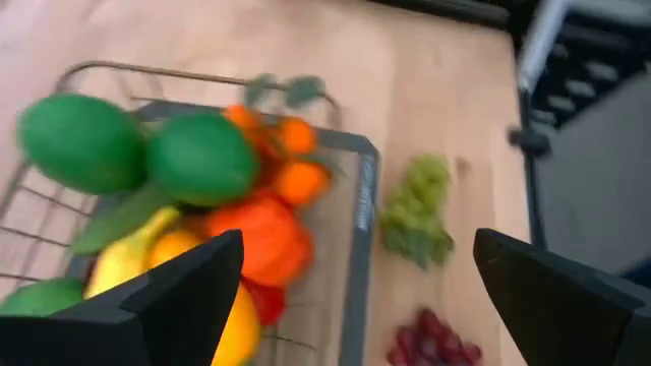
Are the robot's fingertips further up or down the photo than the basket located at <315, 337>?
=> In the photo, the robot's fingertips appear further up.
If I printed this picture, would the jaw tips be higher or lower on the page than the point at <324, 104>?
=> In the picture, the jaw tips appear lower than the point at <324, 104>.
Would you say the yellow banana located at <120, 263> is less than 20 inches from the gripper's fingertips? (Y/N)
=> Y
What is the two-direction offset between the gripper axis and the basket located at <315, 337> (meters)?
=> Aligning the claw with the basket located at <315, 337> in the gripper's own frame takes 0.023 meters left and 0.191 meters down.
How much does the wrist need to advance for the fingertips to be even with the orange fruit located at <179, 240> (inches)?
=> 4.4 inches in the pointing direction.
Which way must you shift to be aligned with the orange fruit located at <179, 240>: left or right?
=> I'm going with left.
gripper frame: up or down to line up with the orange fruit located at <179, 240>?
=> To aim directly at the orange fruit located at <179, 240>, the end effector must shift, in its own frame, down.
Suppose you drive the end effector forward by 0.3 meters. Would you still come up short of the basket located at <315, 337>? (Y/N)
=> N
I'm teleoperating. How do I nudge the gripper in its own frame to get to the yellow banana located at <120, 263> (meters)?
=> You'd move 0.151 meters left, 0.070 meters down and 0.094 meters forward.
